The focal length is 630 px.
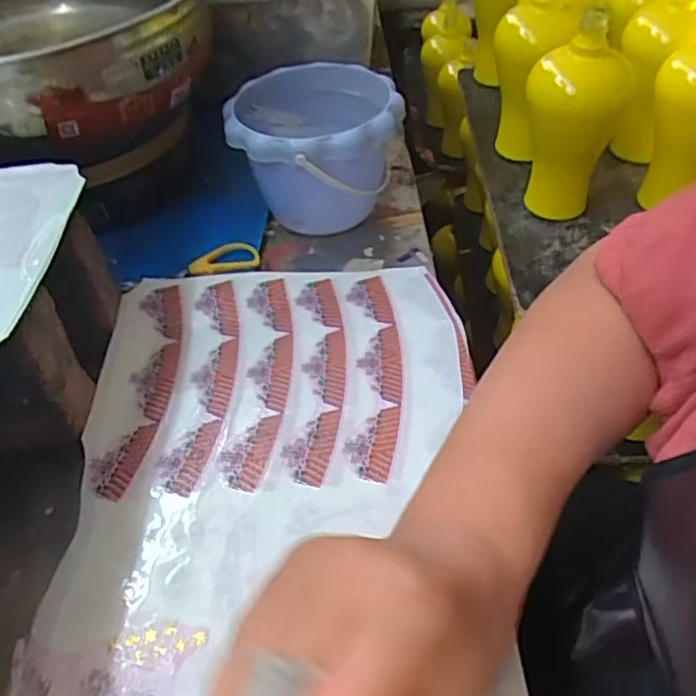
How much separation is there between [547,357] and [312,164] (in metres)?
0.279

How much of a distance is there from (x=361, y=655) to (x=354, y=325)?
359 mm

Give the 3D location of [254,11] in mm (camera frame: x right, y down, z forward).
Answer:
(-103, -373, 703)

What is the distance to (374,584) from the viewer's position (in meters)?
0.197

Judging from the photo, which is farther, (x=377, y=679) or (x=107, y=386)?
(x=107, y=386)

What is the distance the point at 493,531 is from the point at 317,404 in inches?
8.69

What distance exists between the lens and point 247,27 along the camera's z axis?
0.723 metres

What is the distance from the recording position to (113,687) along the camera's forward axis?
1.116ft

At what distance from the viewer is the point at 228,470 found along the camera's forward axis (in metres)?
0.433

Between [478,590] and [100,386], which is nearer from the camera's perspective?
[478,590]

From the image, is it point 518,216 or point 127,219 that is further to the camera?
point 518,216

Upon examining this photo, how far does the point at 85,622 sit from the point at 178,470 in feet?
0.353

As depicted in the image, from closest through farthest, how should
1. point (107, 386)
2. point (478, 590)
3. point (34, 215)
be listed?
point (478, 590)
point (34, 215)
point (107, 386)

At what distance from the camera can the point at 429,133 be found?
4.594 feet

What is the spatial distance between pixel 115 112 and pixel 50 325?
0.195m

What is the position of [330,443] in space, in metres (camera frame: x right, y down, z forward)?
(-0.012, 0.067, 0.442)

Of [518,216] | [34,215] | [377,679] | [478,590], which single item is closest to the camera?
[377,679]

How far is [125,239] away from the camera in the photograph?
0.614 meters

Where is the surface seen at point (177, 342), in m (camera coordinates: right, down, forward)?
(-0.141, -0.005, 0.527)

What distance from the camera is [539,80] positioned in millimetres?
629

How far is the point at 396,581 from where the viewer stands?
0.647 ft

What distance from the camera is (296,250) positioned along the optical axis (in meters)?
0.602

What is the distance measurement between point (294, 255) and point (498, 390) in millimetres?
317
